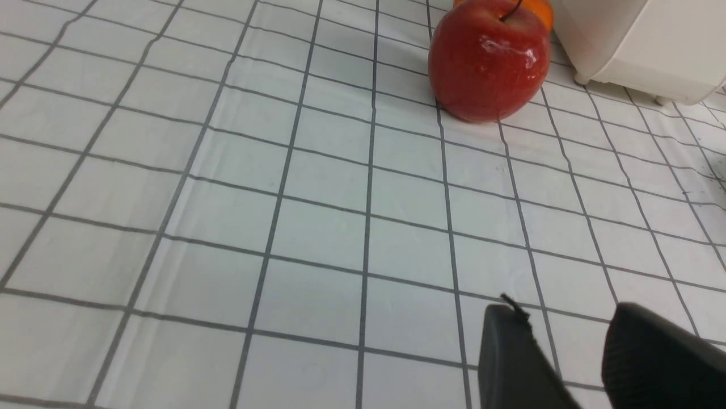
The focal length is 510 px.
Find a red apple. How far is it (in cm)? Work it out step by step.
Pixel: (488, 51)
Edge pixels: (428, 61), (549, 61)
Size in pixels = 549 − 428 = 121 px
True size ≈ 7.7 cm
Distance from the camera = focal length × true size / size in pixels = 510 × 7.7 / 121 = 32.5 cm
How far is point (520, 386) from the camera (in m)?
0.08
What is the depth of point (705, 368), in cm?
9.0
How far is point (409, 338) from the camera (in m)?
0.23
